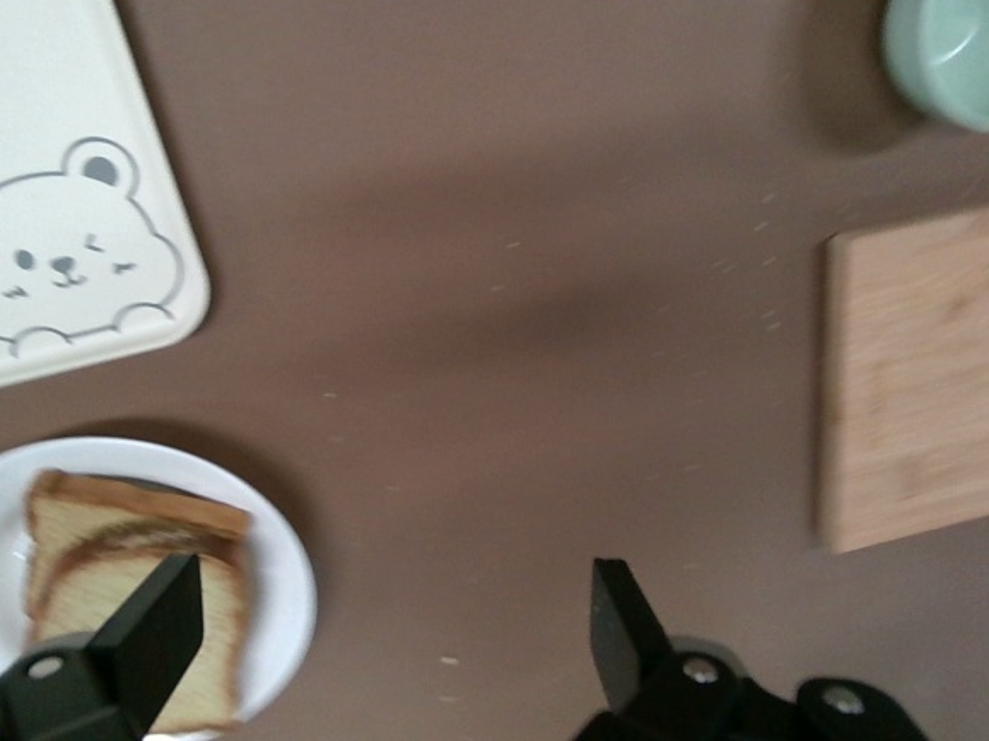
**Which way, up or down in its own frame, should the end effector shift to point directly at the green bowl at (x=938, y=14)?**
up

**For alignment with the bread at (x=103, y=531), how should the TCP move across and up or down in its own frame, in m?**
left 0.175, then down 0.070

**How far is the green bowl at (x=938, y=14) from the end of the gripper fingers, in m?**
0.419

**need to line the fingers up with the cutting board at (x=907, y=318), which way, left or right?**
right

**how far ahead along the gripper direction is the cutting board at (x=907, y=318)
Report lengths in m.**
0.264

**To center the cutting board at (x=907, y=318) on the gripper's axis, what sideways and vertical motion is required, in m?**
right 0.312, then up 0.039

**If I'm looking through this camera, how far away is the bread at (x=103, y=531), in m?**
0.357

